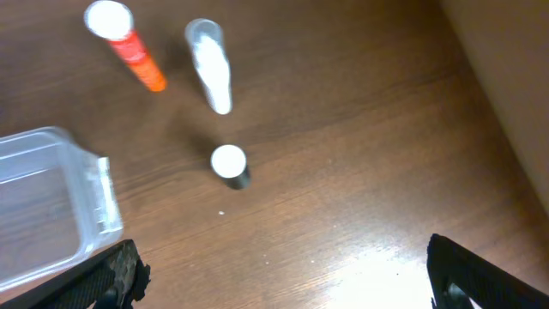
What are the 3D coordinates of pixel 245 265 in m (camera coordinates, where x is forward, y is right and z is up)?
(0.352, -0.033, -0.142)

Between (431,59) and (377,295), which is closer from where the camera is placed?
(377,295)

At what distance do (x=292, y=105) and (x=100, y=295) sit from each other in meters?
0.351

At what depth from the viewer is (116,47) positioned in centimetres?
26.8

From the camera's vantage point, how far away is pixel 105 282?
0.236 ft

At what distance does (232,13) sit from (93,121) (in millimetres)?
247

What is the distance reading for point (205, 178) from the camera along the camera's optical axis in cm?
36.6

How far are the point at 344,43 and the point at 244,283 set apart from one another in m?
0.368

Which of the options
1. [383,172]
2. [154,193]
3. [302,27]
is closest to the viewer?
[154,193]

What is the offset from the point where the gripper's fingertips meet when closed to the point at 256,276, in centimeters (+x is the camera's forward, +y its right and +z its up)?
(25.6, -2.0, -12.1)

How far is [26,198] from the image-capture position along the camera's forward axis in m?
0.339

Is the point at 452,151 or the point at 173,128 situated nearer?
the point at 173,128

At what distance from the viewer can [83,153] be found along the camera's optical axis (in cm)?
29.7

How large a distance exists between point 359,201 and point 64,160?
0.344 meters

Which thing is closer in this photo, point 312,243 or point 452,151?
point 312,243

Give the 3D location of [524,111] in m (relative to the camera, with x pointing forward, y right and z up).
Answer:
(0.385, 0.352, 0.059)

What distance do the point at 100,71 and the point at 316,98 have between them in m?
0.300

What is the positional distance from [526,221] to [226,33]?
1.680 ft

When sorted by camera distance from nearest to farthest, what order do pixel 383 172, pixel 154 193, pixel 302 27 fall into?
pixel 154 193
pixel 383 172
pixel 302 27

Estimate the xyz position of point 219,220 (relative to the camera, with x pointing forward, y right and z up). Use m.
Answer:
(0.358, -0.068, -0.086)

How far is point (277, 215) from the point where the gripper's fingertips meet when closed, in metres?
0.276

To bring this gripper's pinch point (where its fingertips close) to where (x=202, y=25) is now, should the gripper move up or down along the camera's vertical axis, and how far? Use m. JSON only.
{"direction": "up", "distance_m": 0.152}

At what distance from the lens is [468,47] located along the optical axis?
1.424ft

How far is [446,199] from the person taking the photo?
15.48 inches

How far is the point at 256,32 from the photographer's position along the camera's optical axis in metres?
0.410

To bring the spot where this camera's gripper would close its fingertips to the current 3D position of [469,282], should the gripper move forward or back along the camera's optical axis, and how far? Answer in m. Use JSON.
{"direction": "back", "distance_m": 0.025}

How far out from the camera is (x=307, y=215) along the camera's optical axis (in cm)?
37.1
